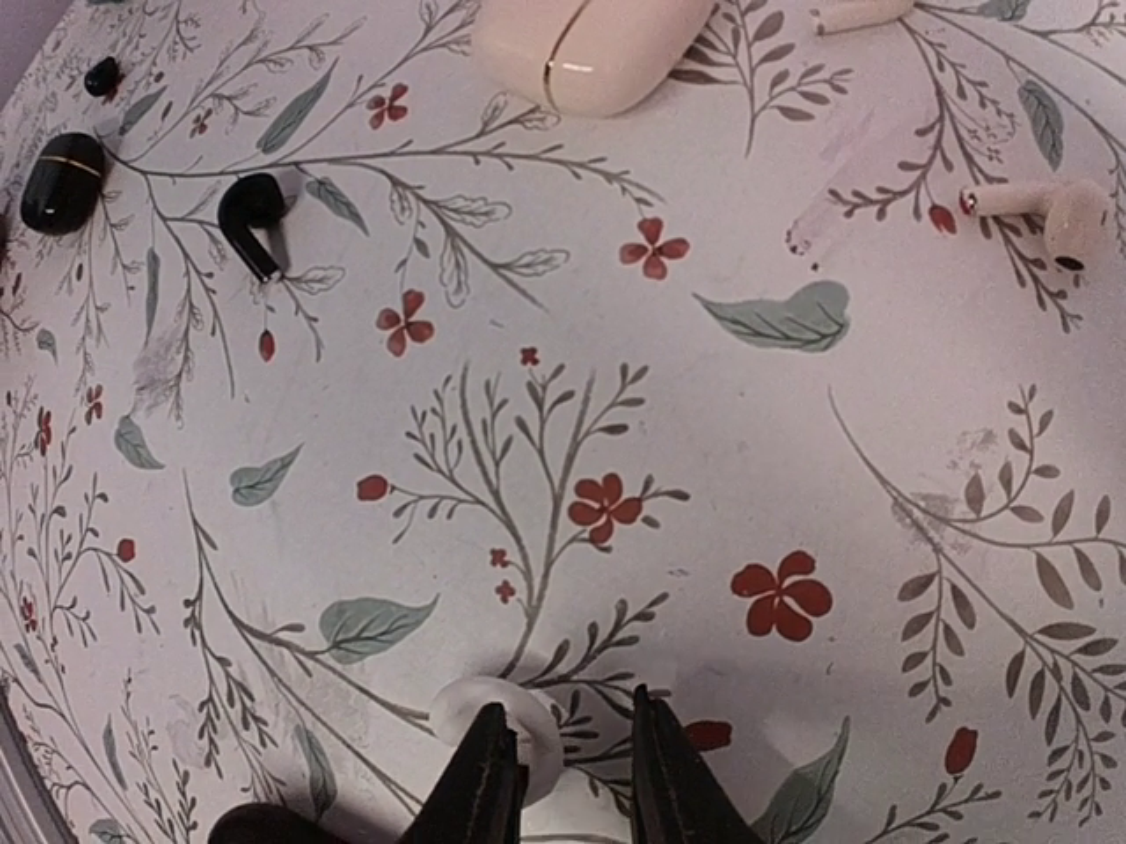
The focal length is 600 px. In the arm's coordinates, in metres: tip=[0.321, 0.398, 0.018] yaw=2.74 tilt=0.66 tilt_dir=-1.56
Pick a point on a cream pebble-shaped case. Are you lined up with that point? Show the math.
Cream pebble-shaped case: pixel (581, 57)
Spot straight below the gripper: (589, 707)
Offset right in the image ~ 0.008 m
Offset up in the image ~ 0.119 m
Image right, in the arm's axes = (cos(yaw), sin(yaw)) = (cos(2.74), sin(2.74)) = (-0.920, 0.391)
Image up, in the arm's axes = (-sin(yaw), cos(yaw)) = (-0.391, -0.920)
Move = offset right * image right + offset up * image up = 0.008 * (-0.920, 0.391) + 0.119 * (-0.391, -0.920) = (-0.054, -0.106) m
New position = tip + move = (0.321, 0.398) + (-0.054, -0.106) = (0.267, 0.292) m
Distance to move = sqrt((-0.054)**2 + (-0.106)**2) = 0.119 m
Lined up (within 0.02 m)? 0.119 >= 0.02, so no
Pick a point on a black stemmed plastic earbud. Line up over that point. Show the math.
Black stemmed plastic earbud: pixel (252, 203)
Spot straight below the gripper: (589, 707)
Offset right in the image ~ -0.083 m
Offset up in the image ~ 0.114 m
Image right, in the arm's axes = (cos(yaw), sin(yaw)) = (cos(2.74), sin(2.74)) = (-0.920, 0.391)
Image up, in the arm's axes = (-sin(yaw), cos(yaw)) = (-0.391, -0.920)
Move = offset right * image right + offset up * image up = -0.083 * (-0.920, 0.391) + 0.114 * (-0.391, -0.920) = (0.032, -0.137) m
New position = tip + move = (0.321, 0.398) + (0.032, -0.137) = (0.353, 0.261) m
Distance to move = sqrt(0.032**2 + (-0.137)**2) = 0.141 m
Lined up before the move (within 0.02 m)? 0.141 >= 0.02, so no
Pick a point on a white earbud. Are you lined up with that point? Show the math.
White earbud: pixel (1065, 206)
Spot straight below the gripper: (589, 707)
Offset right in the image ~ 0.097 m
Offset up in the image ~ 0.086 m
Image right, in the arm's axes = (cos(yaw), sin(yaw)) = (cos(2.74), sin(2.74)) = (-0.920, 0.391)
Image up, in the arm's axes = (-sin(yaw), cos(yaw)) = (-0.391, -0.920)
Move = offset right * image right + offset up * image up = 0.097 * (-0.920, 0.391) + 0.086 * (-0.391, -0.920) = (-0.123, -0.041) m
New position = tip + move = (0.321, 0.398) + (-0.123, -0.041) = (0.198, 0.357) m
Distance to move = sqrt((-0.123)**2 + (-0.041)**2) = 0.130 m
Lined up (within 0.02 m)? 0.130 >= 0.02, so no
